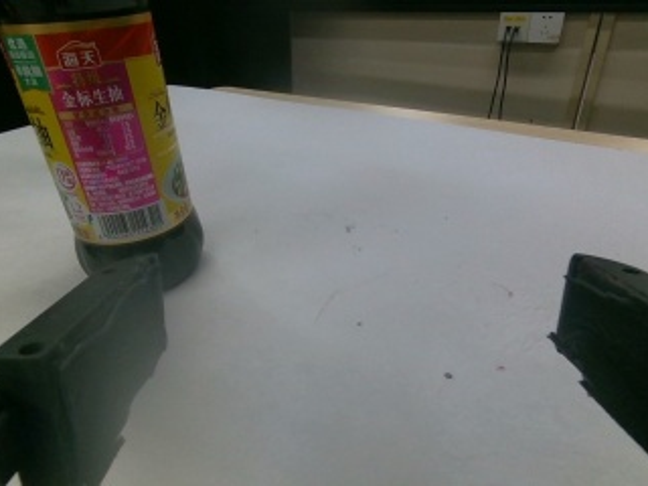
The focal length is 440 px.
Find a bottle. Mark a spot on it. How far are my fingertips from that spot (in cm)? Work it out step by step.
Where the fingertips would meet: pixel (354, 268), depth ≈ 11.2 cm
Bottle: pixel (108, 130), depth ≈ 18.6 cm
Forward = object depth - fingertip depth = 18.6 - 11.2 = 7.4 cm
Right of the fingertips ≈ -9.8 cm
Down from the fingertips ≈ -5.4 cm
Total distance = √(forward² + right² + down²) = √(7.4² + (-9.8)² + (-5.4)²) = 13.4 cm
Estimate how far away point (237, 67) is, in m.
1.29
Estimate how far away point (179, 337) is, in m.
0.20
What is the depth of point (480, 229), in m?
0.27
